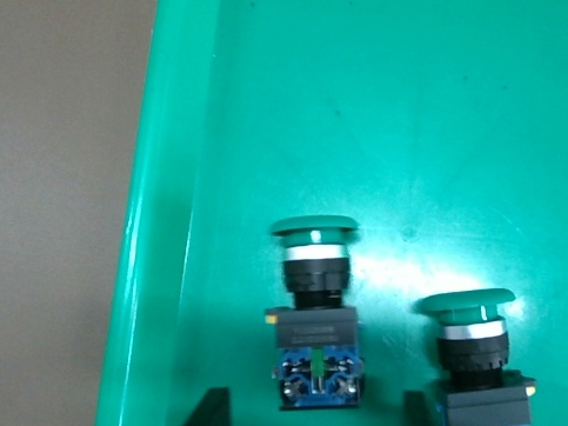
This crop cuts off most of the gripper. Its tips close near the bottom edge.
The alignment correction needed for the green tray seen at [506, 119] in the gripper's own frame is 8.9 cm to the right and 11.5 cm up.
The remaining forward travel before the fingers are even with the green tray is 7.2 cm.
